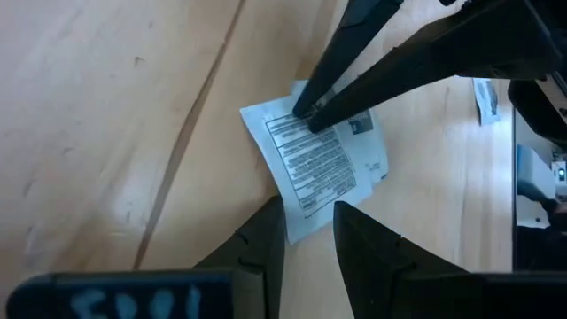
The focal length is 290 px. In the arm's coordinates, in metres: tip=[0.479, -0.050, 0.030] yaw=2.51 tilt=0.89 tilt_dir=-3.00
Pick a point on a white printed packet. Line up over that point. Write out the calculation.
White printed packet: pixel (316, 163)
Where the gripper would land: (296, 213)
Offset right in the image ≈ 0.010 m
Offset up in the image ≈ 0.021 m
Image right, in the arm's axes = (cos(yaw), sin(yaw)) = (cos(2.51), sin(2.51)) = (-0.807, 0.590)
Image up, in the arm's axes = (-sin(yaw), cos(yaw)) = (-0.590, -0.807)
Move = offset right × image right + offset up × image up = 0.010 × (-0.807, 0.590) + 0.021 × (-0.590, -0.807) = (-0.020, -0.011) m
Goal = tip + move = (0.479, -0.050) + (-0.020, -0.011) = (0.459, -0.061) m
Distance to move = √((-0.020)² + (-0.011)²) = 0.023 m
Already lined up (within 0.02 m)? 0.023 ≥ 0.02, so no
